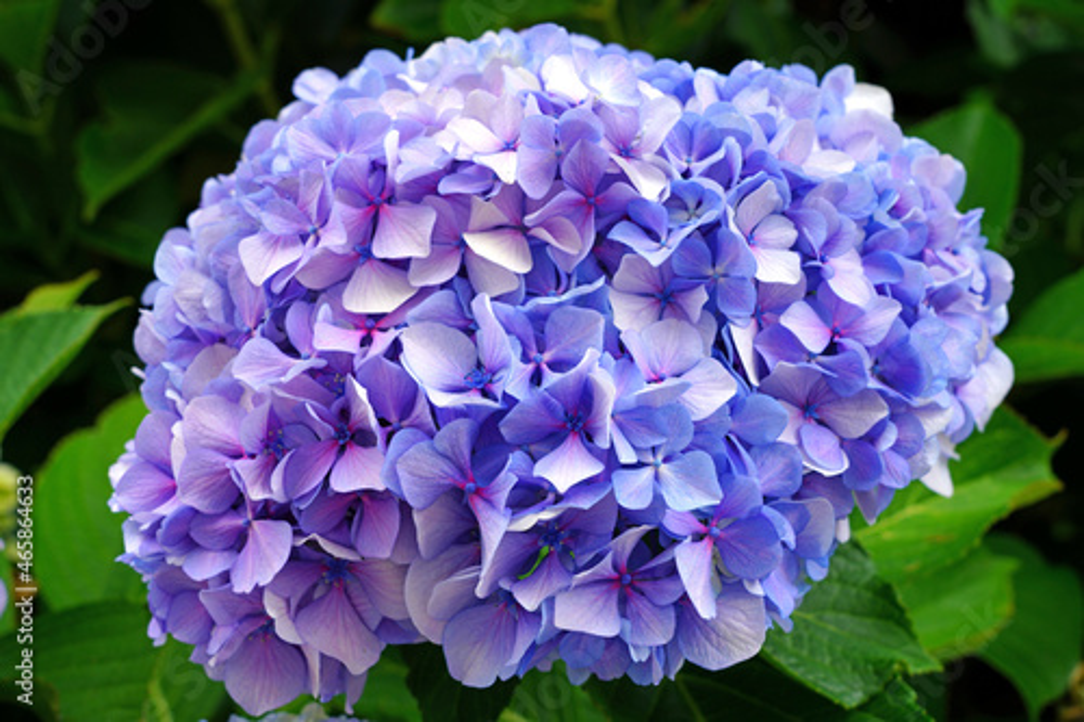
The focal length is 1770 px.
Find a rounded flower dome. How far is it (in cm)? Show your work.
Location: (543, 365)
Opposite edges: (113, 482), (978, 241)
Apparent size = sqrt((978 - 113)^2 + (482 - 241)^2) = 898 px
True size: about 17.5 cm
Depth = focal length * true size / apparent size = 1770 * 17.5 / 898 = 34.5 cm
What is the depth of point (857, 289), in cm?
35.2
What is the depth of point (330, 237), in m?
0.35
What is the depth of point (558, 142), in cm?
34.9
